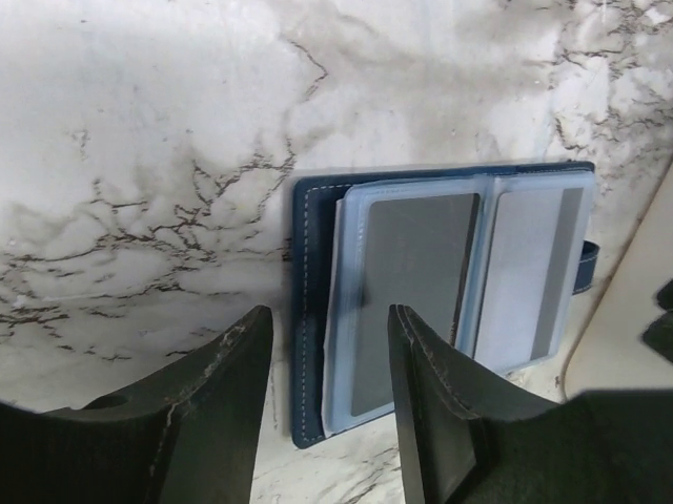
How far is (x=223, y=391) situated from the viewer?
92 millimetres

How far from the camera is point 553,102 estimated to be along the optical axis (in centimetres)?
19.3

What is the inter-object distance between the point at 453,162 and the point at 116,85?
0.382ft

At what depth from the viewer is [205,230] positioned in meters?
0.134

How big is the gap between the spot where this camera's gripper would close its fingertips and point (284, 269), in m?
0.022

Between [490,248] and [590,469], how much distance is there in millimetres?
156

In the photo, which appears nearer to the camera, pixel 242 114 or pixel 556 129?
pixel 242 114

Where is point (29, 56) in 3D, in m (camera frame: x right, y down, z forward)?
(-0.067, -0.043, 0.102)

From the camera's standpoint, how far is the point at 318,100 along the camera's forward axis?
13.8 cm

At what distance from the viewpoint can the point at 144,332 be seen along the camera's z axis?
0.441 feet

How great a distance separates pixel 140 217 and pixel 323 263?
5.7cm

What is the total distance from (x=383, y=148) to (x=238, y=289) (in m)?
0.067

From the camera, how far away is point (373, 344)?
170 millimetres

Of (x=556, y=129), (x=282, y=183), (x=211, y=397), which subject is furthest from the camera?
(x=556, y=129)

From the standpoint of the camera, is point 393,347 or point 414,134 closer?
point 393,347

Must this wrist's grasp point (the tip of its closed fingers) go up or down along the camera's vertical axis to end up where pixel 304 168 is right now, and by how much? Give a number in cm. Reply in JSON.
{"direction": "up", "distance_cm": 4.7}

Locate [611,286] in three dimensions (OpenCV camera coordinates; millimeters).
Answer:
(167, 21, 267)

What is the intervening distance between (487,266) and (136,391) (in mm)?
145

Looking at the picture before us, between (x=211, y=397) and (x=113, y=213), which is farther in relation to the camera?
(x=113, y=213)

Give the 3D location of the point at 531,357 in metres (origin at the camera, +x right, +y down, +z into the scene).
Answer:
(0.097, 0.053, 0.221)

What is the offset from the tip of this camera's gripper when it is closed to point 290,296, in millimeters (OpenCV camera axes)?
(-14, -5, 7)

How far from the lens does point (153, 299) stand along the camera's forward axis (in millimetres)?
132

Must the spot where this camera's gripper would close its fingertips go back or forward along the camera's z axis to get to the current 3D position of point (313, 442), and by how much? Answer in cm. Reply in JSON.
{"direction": "forward", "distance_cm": 2.8}

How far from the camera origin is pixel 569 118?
0.659ft

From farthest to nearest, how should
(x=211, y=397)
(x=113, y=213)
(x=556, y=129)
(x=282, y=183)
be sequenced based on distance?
1. (x=556, y=129)
2. (x=282, y=183)
3. (x=113, y=213)
4. (x=211, y=397)

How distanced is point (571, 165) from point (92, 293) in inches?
7.92

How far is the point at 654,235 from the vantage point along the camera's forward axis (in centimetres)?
25.6
